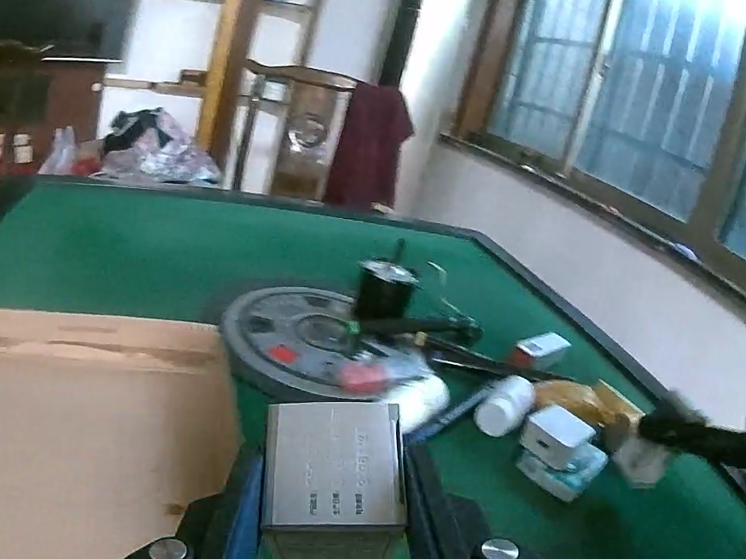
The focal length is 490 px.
Q1. Along the viewing direction, how far away is the silver-grey box at [332, 458]?
a) 0.067 m b) 0.110 m
A1. b)

Q2. From the camera's point of view, is the shallow cardboard tray at [8, 475] or the grey weight plate at [294, 344] farther away?
a) the shallow cardboard tray b) the grey weight plate
A2. b)

Q3. I'm about to grab the black motor at [384, 292]. How wide is it?
a) 0.055 m b) 0.092 m
A3. a)

Q4. Tell me the distance from the viewpoint to the black motor at [384, 292].
a) 0.717 m b) 0.468 m
A4. b)

